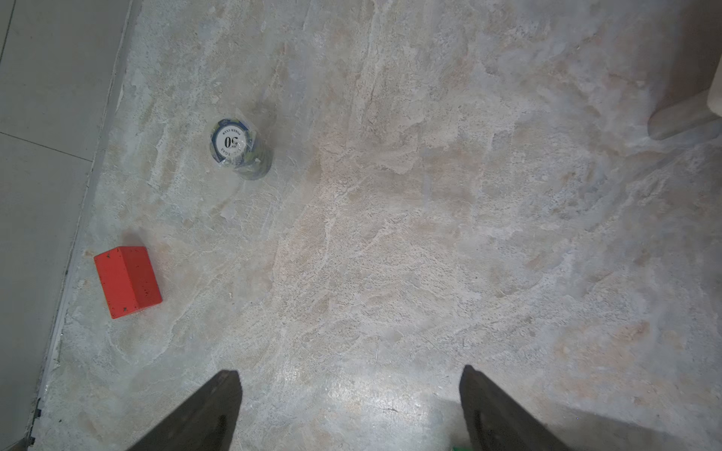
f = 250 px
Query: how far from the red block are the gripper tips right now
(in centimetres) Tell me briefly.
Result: Estimated at 24.9 centimetres.
